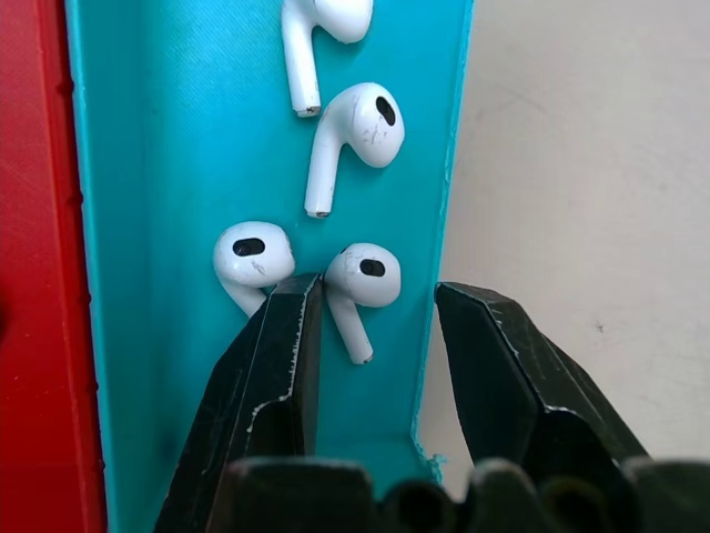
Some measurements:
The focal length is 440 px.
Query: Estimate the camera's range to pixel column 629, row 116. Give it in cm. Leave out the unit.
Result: 11.4
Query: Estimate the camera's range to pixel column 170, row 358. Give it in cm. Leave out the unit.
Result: 9.8
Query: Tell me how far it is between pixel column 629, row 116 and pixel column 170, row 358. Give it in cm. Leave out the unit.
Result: 12.9
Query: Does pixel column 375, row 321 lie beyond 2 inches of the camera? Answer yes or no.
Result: yes
